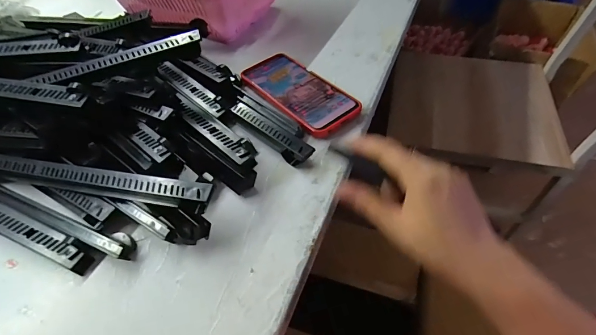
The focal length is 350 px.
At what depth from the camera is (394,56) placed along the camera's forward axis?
20.38 inches

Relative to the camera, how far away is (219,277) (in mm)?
306

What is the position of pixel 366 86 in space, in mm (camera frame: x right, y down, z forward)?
(91, -108, 464)

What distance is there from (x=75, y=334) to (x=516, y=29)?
143.3 centimetres

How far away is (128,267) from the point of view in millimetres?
318

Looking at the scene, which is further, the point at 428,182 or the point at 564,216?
the point at 564,216

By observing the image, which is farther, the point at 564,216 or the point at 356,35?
the point at 564,216

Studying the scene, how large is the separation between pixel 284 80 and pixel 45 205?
0.30m

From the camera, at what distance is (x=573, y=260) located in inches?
43.76

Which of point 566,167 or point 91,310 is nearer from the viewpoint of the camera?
point 91,310

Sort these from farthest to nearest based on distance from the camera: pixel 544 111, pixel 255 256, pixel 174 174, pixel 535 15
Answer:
pixel 535 15 > pixel 544 111 > pixel 174 174 > pixel 255 256

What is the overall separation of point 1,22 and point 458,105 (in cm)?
92.1

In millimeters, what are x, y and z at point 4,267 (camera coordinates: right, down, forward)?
(-270, 92, 321)

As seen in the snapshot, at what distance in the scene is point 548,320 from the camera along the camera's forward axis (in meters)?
0.26

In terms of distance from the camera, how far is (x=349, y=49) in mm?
521

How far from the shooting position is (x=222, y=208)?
351 mm

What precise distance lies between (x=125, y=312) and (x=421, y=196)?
0.26 meters

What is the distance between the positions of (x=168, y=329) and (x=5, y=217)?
206mm

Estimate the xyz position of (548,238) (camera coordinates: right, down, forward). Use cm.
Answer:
(82.9, 23.6, 115.5)

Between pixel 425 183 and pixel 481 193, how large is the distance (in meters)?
0.79

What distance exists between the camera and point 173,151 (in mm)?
364

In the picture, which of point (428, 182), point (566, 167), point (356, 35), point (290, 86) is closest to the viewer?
point (428, 182)

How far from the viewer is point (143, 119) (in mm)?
392
